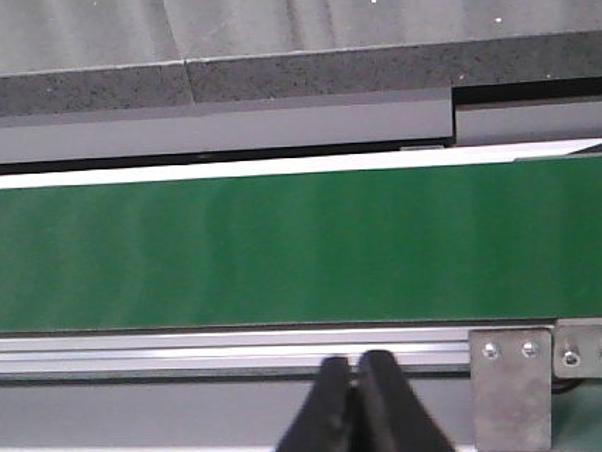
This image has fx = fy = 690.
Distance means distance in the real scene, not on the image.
The vector from the point at (201,173) to the point at (382,334) has a length of 14 inches.
In camera coordinates, the point at (259,349) has a depth of 12 inches.
The point at (382,334) lies at roughly 12 inches from the camera.
Comparing how far the point at (499,283) and the point at (201,173) are from the camera, the farther is the point at (201,173).
The photo places the point at (355,389) at a depth of 4 inches.
